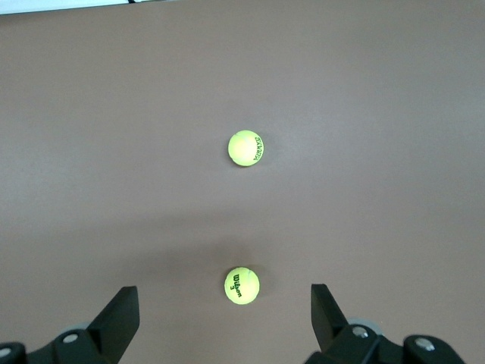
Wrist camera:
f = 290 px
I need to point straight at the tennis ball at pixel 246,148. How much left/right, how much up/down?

right: 1.9 centimetres, up: 8.0 centimetres

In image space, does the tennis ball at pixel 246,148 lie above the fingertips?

yes

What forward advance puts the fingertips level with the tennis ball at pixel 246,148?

38.1 centimetres

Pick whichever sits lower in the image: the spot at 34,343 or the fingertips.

the spot at 34,343

